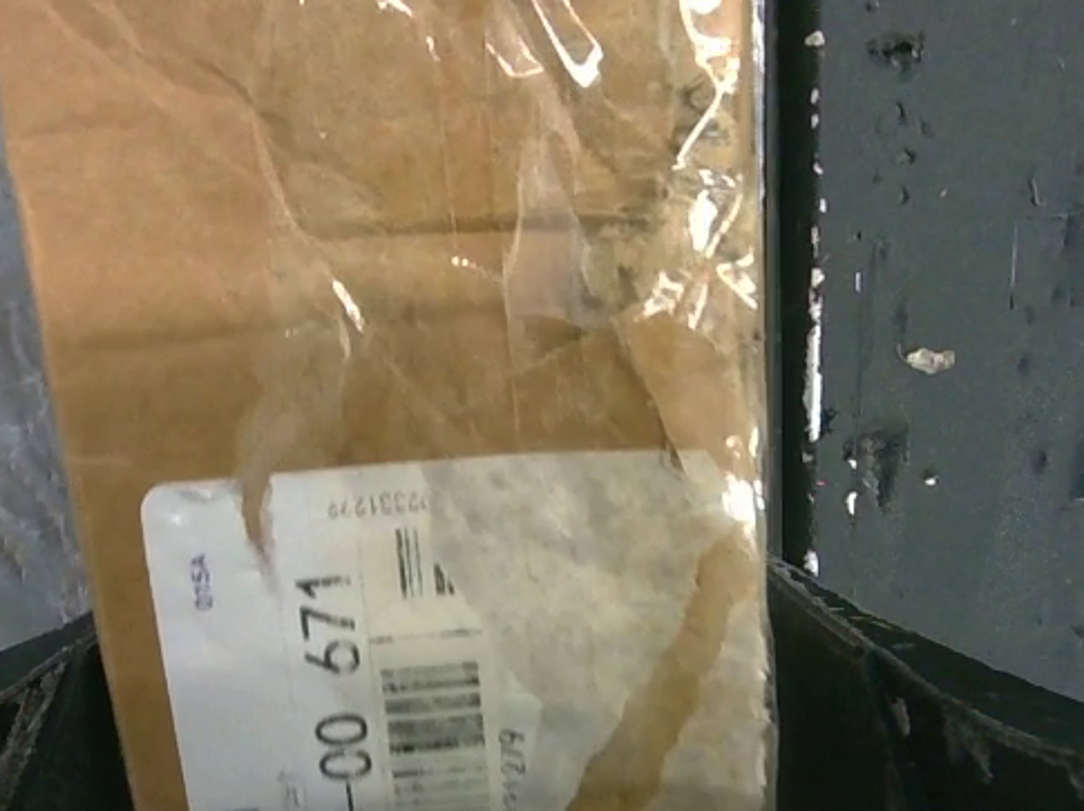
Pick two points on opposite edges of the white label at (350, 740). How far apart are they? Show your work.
Actual span ≈ 3.6 cm
Endpoints: (185, 769), (539, 709)
Apparent span = sqrt((539 - 185)^2 + (769 - 709)^2) = 359 px
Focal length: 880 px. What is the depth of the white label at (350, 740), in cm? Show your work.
Distance = focal length * actual span / apparent span = 880 * 3.6 / 359 = 8.8 cm
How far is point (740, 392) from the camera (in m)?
0.086
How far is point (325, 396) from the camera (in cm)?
8.4
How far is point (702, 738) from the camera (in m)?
0.090
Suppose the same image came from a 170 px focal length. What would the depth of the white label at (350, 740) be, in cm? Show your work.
Distance = focal length * actual span / apparent span = 170 * 3.6 / 359 = 1.7 cm
